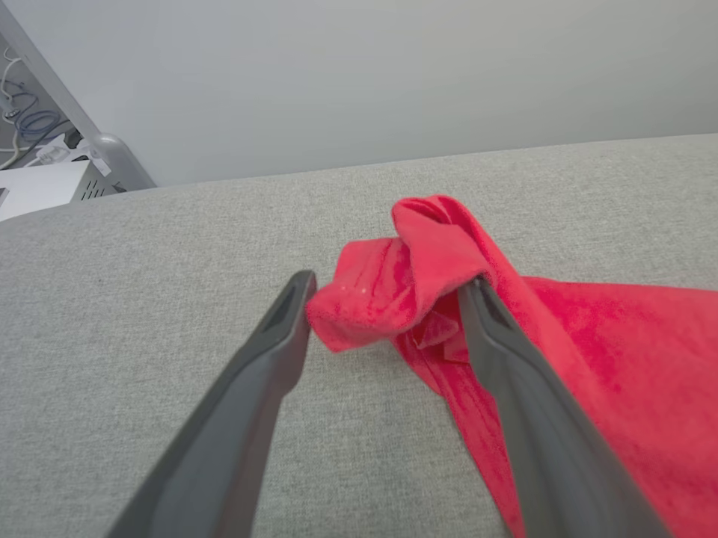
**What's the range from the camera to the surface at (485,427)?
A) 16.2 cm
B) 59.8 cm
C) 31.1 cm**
A

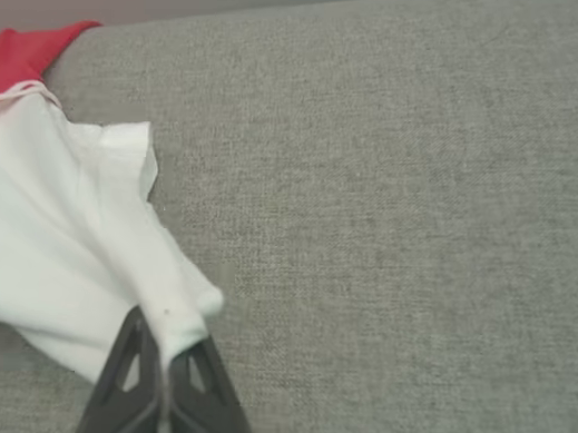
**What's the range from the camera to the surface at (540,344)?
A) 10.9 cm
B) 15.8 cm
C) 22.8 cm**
B

